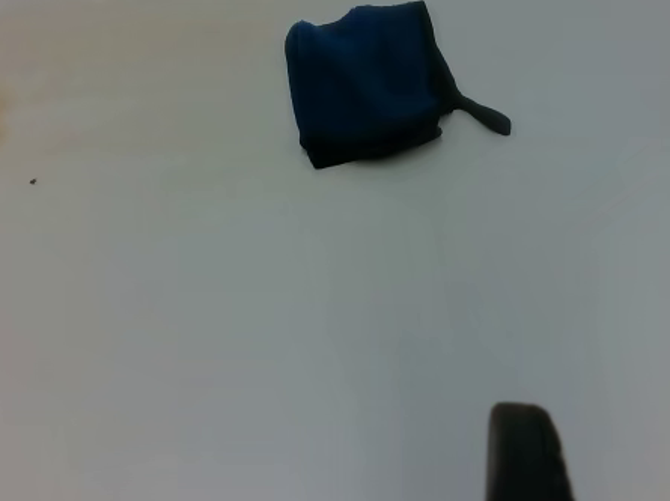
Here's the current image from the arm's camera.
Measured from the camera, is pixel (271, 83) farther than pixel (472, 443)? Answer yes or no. Yes.
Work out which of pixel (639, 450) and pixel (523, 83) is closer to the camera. pixel (639, 450)
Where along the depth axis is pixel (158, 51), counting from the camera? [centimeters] 64.4
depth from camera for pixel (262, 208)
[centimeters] 57.1
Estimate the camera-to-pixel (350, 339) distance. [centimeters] 52.2
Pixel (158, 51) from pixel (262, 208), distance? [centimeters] 15.6
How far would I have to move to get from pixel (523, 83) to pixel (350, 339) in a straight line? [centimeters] 22.2
